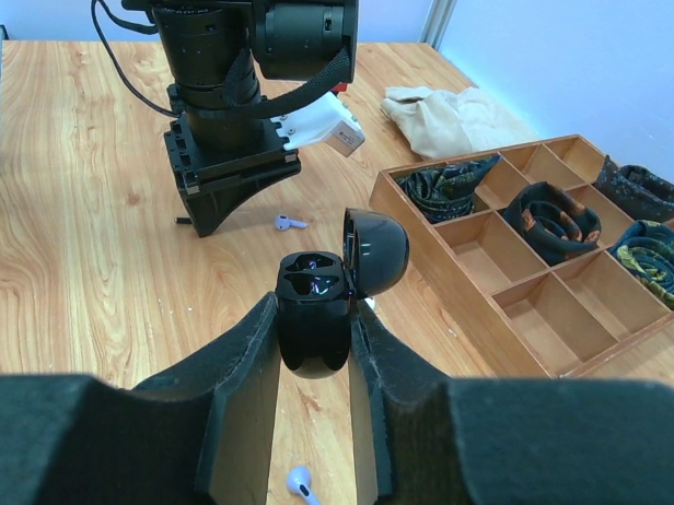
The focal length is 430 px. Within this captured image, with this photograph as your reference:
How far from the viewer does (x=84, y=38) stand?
621mm

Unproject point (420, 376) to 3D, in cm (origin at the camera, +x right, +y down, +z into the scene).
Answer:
(1.5, 2.3, 7.9)

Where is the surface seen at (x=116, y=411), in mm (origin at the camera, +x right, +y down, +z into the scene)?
(-21, 15, 40)

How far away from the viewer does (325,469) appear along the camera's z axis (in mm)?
290

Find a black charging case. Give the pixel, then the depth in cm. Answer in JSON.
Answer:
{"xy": [315, 317], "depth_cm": 11.0}

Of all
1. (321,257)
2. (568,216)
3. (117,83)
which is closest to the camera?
(321,257)

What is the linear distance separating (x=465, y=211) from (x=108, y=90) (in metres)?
0.459

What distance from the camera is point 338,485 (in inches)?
11.22

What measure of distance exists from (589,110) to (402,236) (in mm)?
642

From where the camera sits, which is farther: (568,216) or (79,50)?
(79,50)

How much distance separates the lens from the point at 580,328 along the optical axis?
0.384 metres

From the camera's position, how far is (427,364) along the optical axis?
0.087 metres

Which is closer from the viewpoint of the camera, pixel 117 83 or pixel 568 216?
pixel 568 216

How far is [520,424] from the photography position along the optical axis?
3.2 cm

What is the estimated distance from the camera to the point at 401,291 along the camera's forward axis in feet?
1.338

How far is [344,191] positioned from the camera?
489 mm

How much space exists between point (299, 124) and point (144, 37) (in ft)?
1.507

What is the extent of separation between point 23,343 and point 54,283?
0.055m
